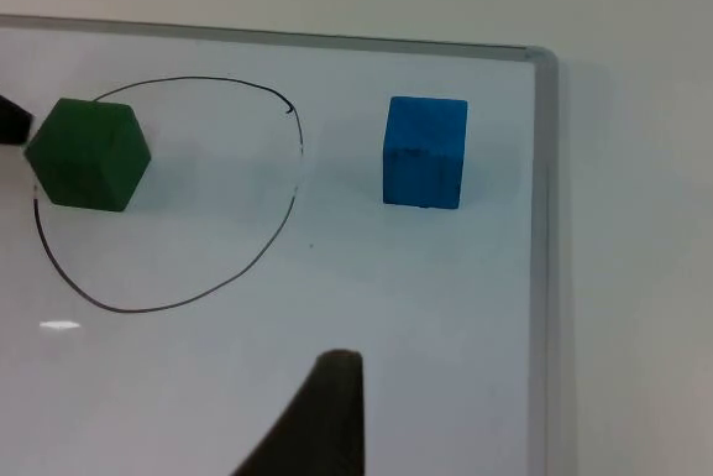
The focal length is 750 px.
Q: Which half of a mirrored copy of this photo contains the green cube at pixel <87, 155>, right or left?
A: Right
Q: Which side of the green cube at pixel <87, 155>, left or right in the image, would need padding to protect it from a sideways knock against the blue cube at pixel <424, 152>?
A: Right
